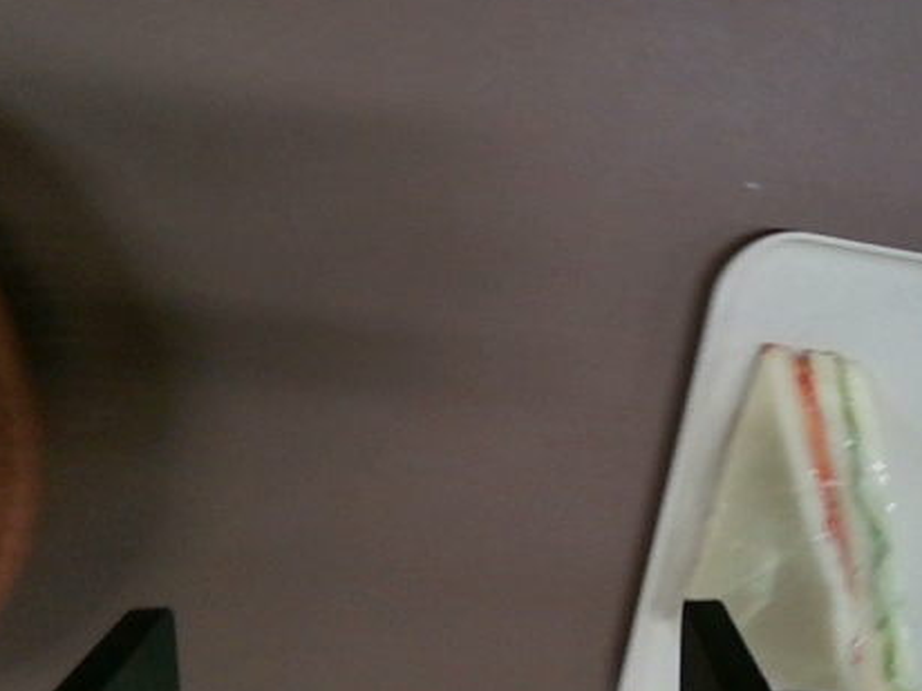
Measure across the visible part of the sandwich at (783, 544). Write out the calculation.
Actual size ~ 9.4 cm
Opposite edges: (696, 557), (889, 529)
Size in pixels = sqrt((889 - 696)**2 + (557 - 529)**2) = 195 px
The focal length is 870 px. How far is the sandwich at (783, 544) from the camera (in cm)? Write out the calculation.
Depth = focal length * actual size / size in pixels = 870 * 9.4 / 195 = 41.9 cm
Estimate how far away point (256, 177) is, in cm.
35.2
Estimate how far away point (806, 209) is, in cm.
37.3
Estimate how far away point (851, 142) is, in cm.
36.7
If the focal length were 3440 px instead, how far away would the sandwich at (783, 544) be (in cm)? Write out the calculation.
Depth = focal length * actual size / size in pixels = 3440 * 9.4 / 195 = 165.8 cm
